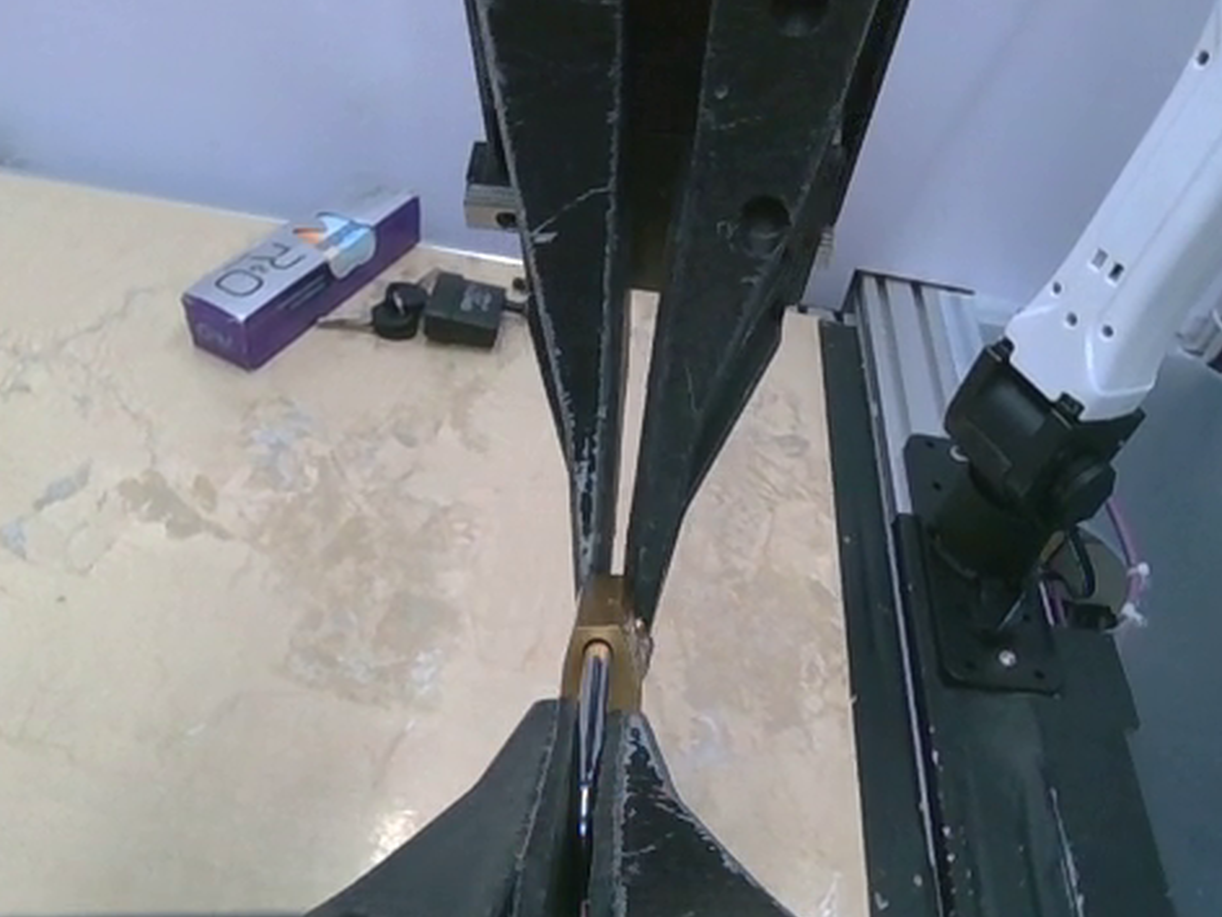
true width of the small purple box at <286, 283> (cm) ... 6.2
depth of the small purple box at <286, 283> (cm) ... 63.0
